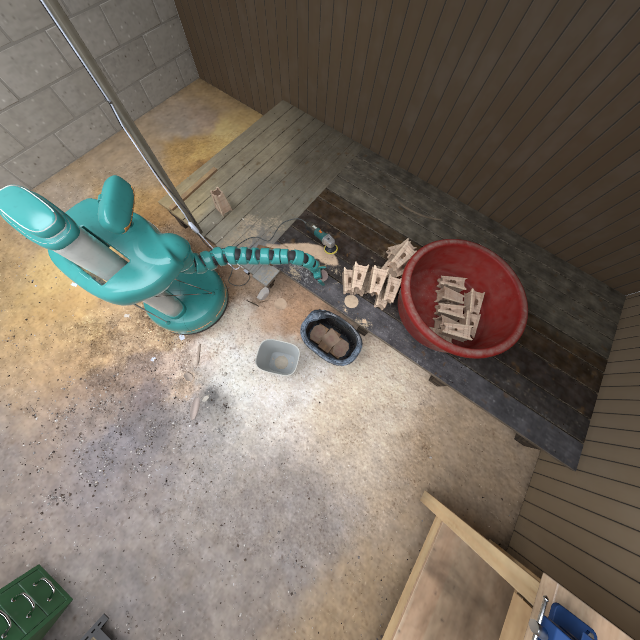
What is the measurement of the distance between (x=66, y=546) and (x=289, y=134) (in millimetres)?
3245

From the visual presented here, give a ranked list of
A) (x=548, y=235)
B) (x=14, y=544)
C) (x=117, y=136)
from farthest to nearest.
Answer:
1. (x=117, y=136)
2. (x=548, y=235)
3. (x=14, y=544)

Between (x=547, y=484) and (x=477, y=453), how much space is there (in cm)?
39.9

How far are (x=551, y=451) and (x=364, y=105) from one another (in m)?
2.727

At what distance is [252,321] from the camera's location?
1.799 metres

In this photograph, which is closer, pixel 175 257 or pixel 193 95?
pixel 175 257

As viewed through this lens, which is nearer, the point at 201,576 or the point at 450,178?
the point at 201,576

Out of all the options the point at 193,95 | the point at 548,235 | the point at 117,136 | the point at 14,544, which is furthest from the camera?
the point at 193,95

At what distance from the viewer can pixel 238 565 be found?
53.61 inches

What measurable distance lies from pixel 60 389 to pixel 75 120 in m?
2.238

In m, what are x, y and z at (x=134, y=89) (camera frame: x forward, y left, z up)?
(2.193, 1.739, 2.161)

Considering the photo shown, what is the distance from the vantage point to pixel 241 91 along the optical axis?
239.4 cm

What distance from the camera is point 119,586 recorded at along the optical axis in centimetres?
130.1

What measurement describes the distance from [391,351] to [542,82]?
5.665 ft

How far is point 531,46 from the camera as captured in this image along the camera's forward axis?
1.179 meters

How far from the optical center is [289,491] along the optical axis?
1486mm

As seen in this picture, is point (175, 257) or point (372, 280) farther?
point (372, 280)

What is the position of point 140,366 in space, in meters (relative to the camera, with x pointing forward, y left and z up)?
(1.650, 1.266, -0.328)

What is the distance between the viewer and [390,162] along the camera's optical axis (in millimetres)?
2046

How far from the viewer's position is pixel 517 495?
1563mm

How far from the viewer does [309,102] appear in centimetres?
206.9

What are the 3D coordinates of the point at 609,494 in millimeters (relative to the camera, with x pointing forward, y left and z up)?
(1217, -1506, -908)

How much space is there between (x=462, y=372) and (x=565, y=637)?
1082 mm
